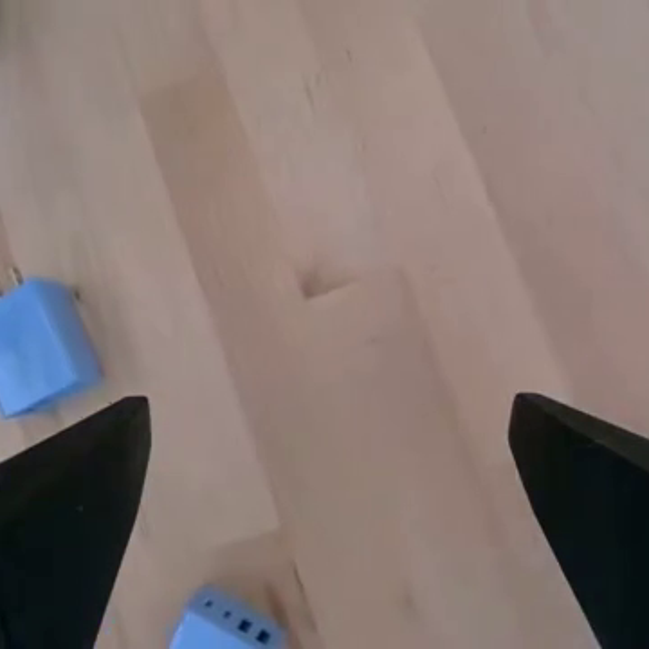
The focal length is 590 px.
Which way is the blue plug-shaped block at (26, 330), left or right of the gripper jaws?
left
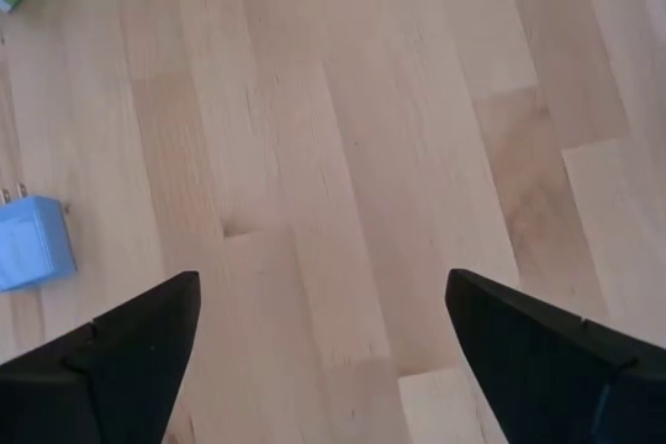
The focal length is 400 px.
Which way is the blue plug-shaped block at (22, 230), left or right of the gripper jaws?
left
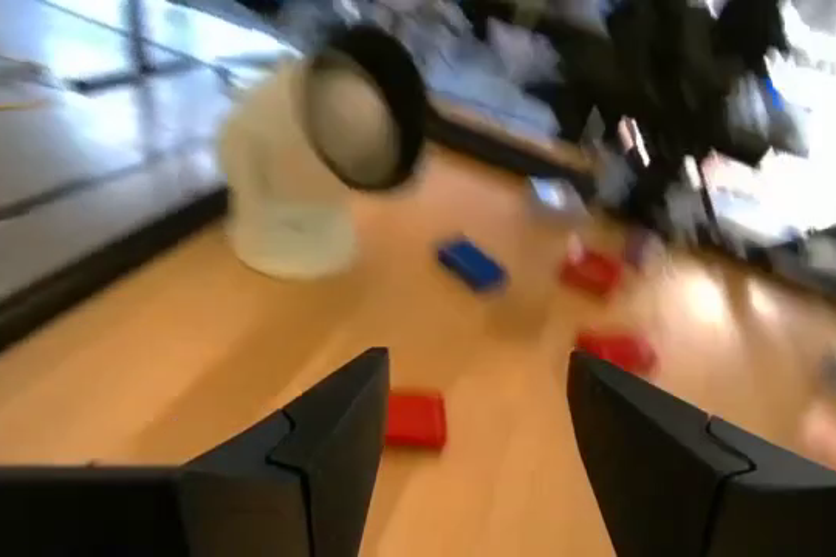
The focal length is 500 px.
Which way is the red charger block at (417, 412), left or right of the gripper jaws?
left
